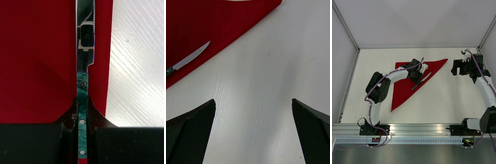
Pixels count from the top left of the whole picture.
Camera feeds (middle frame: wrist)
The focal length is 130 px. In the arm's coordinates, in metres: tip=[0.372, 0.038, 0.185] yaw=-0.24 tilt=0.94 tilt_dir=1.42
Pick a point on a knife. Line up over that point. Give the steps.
Knife: at (190, 59)
Spot straight below the gripper: (262, 96)
Gap right in the image ≈ -0.185 m
Gap up in the image ≈ 0.096 m
Image right, in the arm's axes = (cos(yaw), sin(yaw)) = (cos(-0.24), sin(-0.24)) = (0.971, -0.238)
Image up, in the arm's axes = (-sin(yaw), cos(yaw)) = (0.238, 0.971)
Move = gap right × image right + gap up × image up = -0.185 × (0.971, -0.238) + 0.096 × (0.238, 0.971) = (-0.157, 0.137) m
Goal = tip + move = (0.372, 0.038) + (-0.157, 0.137) = (0.215, 0.175) m
Distance to move = √((-0.157)² + 0.137²) = 0.208 m
Lined up before moving (within 0.02 m)? 0.208 ≥ 0.02, so no
